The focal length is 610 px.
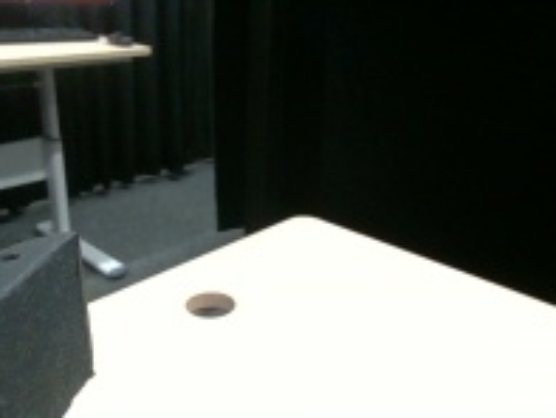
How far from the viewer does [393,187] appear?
174.9 cm

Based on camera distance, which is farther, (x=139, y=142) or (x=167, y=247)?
(x=139, y=142)

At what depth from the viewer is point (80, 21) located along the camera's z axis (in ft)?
7.815

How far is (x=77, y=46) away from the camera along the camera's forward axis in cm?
186.1

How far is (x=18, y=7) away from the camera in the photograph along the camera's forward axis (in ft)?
6.965

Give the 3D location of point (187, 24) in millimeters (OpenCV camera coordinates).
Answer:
(-401, -835, 2805)

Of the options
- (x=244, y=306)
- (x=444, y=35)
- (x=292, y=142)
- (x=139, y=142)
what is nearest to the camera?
(x=244, y=306)

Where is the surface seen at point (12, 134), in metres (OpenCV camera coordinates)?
(-0.948, -0.269, 2.267)

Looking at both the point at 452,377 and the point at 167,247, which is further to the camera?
the point at 167,247

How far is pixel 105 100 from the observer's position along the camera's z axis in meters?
2.634

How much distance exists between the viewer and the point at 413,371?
528 millimetres

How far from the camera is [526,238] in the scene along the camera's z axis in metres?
1.452

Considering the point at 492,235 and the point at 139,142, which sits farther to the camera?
the point at 139,142

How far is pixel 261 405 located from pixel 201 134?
267.9 cm

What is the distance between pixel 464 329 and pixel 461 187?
3.395 ft

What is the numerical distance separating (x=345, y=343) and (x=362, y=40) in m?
1.301

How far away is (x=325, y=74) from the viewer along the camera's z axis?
184.9cm

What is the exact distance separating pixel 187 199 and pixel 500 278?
5.170 ft

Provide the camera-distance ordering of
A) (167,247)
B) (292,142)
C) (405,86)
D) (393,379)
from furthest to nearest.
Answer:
1. (167,247)
2. (292,142)
3. (405,86)
4. (393,379)

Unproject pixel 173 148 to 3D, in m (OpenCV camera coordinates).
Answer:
(-0.487, -0.287, 2.948)

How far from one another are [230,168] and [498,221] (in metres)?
0.853

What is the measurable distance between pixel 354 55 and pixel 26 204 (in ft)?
5.204

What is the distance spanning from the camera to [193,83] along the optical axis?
9.665ft
